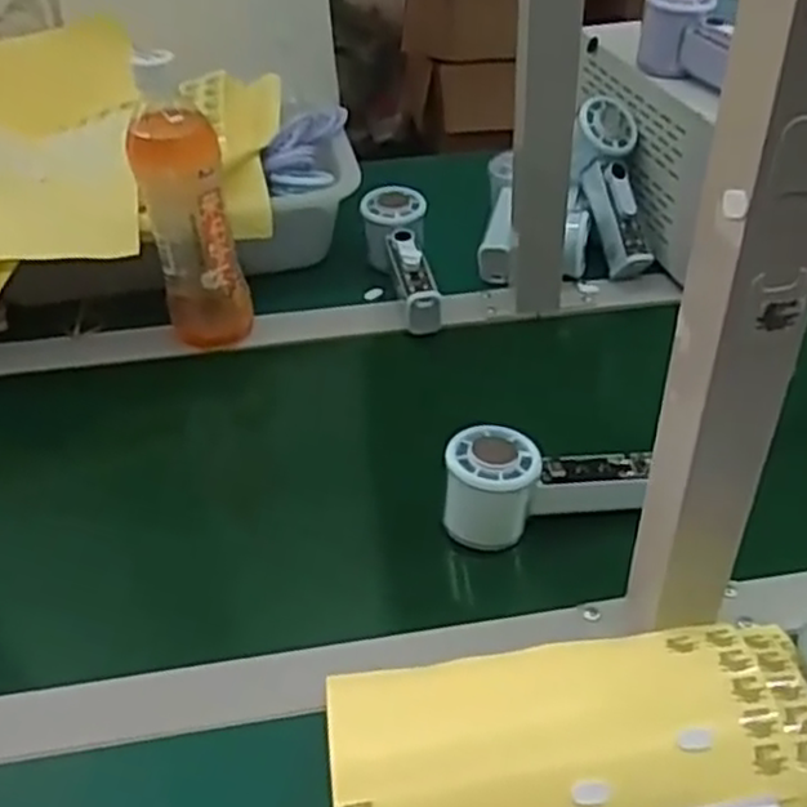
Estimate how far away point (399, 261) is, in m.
0.728
